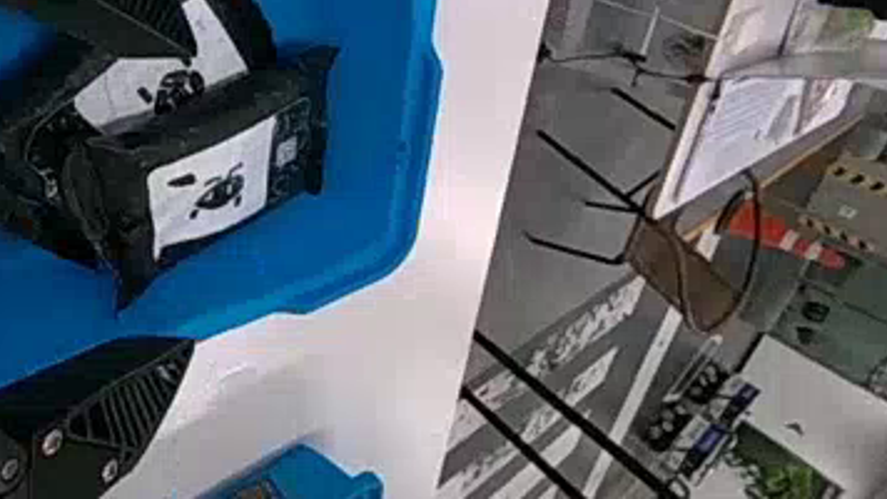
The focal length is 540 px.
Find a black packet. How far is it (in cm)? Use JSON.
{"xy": [170, 180], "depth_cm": 21.5}
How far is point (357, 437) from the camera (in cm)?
52.2
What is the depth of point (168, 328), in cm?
23.3
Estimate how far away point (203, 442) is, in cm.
38.1
